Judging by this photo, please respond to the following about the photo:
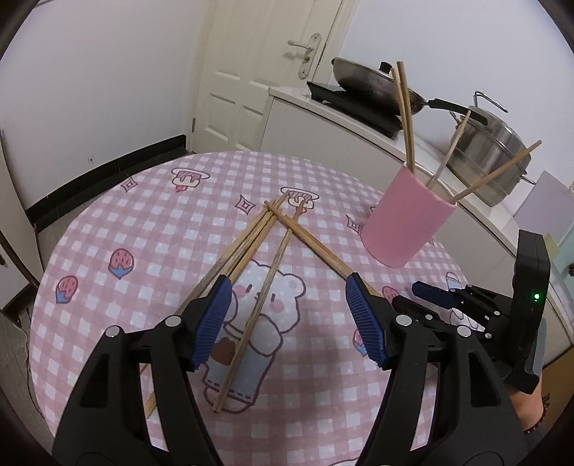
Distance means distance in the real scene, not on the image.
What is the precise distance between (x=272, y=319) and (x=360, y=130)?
17.29 inches

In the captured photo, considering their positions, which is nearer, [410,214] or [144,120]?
[410,214]

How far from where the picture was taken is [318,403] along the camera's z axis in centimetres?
12.1

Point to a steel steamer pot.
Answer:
(492, 160)

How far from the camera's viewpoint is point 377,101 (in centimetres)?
51.4

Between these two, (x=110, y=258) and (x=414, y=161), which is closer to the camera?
(x=110, y=258)

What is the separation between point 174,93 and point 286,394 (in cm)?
166.0

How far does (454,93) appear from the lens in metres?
0.59

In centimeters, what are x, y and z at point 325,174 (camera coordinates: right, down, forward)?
(6.2, -7.8, 36.7)

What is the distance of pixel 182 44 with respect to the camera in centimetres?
95.9

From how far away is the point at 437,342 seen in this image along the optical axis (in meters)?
0.06

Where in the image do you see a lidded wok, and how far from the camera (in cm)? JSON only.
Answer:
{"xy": [369, 84], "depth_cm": 47.9}

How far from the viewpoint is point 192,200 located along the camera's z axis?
235 mm

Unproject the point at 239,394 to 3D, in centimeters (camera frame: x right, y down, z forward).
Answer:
(-3.4, 11.9, 11.5)

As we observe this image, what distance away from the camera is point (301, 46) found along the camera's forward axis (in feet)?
2.54

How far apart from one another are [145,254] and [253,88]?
117.0 cm

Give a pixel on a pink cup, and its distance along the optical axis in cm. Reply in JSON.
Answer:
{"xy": [404, 222], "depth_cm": 21.4}

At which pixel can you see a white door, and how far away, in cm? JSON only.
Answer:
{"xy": [258, 71], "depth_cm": 99.0}

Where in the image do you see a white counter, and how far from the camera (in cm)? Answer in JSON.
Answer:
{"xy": [356, 125], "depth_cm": 45.5}

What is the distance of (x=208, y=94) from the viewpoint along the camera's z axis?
1227mm

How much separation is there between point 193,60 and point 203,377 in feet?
5.47

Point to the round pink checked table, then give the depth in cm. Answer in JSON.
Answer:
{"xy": [142, 230], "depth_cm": 18.6}
